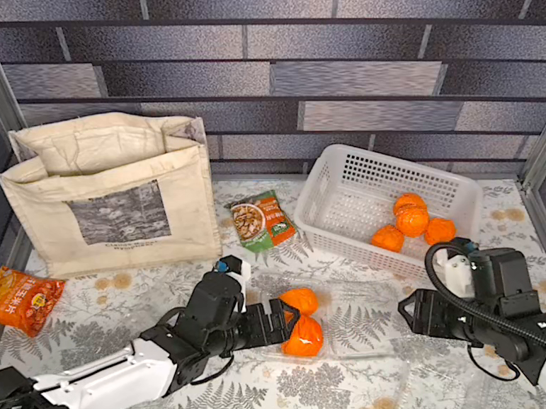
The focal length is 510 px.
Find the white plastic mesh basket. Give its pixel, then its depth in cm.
(348, 195), 119.3 cm
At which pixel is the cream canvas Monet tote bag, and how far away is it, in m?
(95, 192), 0.872 m
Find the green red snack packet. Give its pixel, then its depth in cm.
(260, 221), 112.5 cm
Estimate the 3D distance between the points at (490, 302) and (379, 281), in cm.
42.9
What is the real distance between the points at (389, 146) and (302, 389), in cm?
61.4
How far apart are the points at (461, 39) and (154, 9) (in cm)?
59.5
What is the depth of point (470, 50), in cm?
103.5
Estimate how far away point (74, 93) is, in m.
1.094
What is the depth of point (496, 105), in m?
1.132
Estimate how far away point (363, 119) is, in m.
1.161
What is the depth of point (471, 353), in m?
0.713
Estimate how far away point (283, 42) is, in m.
1.017
